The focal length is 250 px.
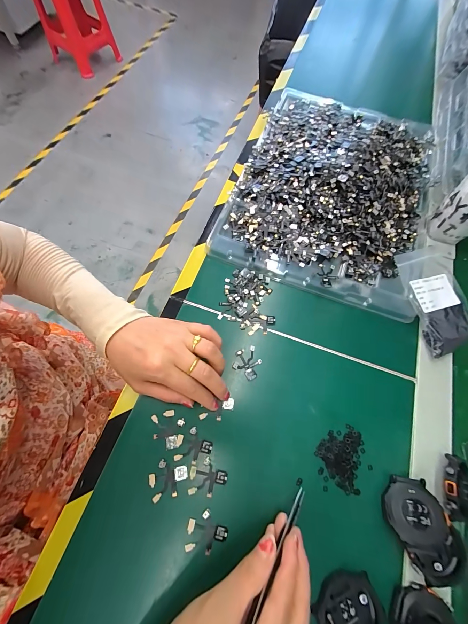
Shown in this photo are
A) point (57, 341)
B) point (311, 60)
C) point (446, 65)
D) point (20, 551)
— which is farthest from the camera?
point (311, 60)

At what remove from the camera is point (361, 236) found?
32.3cm

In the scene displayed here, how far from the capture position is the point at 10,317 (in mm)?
233

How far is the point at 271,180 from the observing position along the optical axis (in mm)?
348

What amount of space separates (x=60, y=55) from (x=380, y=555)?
2815mm

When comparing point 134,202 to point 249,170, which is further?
point 134,202

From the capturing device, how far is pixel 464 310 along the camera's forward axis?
0.301 m

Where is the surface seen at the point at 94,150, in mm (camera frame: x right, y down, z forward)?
(-855, -994, 1523)

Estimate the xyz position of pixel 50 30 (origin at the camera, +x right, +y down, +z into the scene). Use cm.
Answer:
(-117.5, -180.6, 158.7)

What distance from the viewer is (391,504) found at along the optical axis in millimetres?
225

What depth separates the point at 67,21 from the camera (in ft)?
5.097

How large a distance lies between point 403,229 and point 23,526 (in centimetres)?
64.0

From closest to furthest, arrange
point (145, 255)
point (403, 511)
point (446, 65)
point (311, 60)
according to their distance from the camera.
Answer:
point (403, 511) < point (446, 65) < point (311, 60) < point (145, 255)

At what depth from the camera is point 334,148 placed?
37.6 centimetres

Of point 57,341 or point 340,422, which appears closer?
point 340,422

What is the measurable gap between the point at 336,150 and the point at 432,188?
0.152 meters

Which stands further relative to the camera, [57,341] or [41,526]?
[57,341]

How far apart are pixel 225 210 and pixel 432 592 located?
0.435 metres

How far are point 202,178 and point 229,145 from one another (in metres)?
0.371

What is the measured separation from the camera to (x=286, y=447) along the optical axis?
250 mm

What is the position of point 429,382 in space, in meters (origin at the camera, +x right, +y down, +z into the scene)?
(0.220, 0.080, 0.279)

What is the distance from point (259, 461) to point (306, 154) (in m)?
0.398

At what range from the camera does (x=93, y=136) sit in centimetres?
152.8
